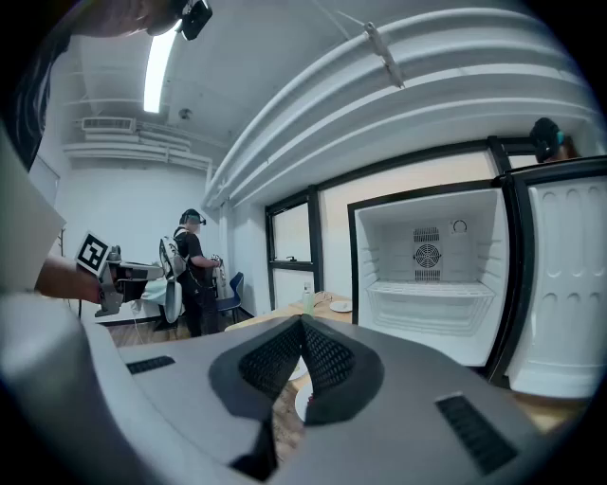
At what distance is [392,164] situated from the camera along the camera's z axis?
0.957 meters

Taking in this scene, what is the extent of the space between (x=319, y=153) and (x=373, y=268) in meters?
1.098

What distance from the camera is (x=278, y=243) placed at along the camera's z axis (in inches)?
79.72

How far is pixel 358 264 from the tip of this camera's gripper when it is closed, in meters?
0.328

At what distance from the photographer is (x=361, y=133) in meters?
0.847

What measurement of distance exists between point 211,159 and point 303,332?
2.911 m

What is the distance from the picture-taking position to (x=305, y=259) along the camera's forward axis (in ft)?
5.437

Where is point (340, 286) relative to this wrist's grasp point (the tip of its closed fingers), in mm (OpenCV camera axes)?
(368, 359, 1250)

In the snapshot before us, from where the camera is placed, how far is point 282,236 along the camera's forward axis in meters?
1.949

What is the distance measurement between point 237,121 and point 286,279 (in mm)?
2470

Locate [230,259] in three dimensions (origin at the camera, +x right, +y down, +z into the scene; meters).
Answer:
(-1.250, 0.248, 2.322)

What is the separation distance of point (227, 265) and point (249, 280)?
583 mm

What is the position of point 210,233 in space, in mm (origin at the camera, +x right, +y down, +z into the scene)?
(-1667, -203, 2302)

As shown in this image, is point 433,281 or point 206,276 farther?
point 206,276

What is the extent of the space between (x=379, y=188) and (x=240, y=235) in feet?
6.620

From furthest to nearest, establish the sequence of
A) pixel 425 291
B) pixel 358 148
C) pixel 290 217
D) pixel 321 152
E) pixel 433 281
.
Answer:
pixel 290 217 → pixel 321 152 → pixel 358 148 → pixel 433 281 → pixel 425 291

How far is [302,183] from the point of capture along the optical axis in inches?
57.95

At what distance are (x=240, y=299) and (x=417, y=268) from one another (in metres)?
1.870

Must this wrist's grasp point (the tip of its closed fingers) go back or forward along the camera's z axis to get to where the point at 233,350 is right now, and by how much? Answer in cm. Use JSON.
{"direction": "back", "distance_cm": 5.0}

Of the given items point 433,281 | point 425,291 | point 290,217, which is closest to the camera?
point 425,291

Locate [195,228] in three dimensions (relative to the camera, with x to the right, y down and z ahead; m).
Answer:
(-1.181, -0.177, 1.359)

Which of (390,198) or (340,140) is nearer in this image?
(390,198)

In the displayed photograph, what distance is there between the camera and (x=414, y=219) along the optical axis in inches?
16.87

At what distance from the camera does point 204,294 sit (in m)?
1.299

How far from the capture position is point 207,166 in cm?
203.5

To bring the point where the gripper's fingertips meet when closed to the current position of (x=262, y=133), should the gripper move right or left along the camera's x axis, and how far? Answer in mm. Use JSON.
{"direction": "left", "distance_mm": 307}

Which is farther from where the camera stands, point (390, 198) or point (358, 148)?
point (358, 148)
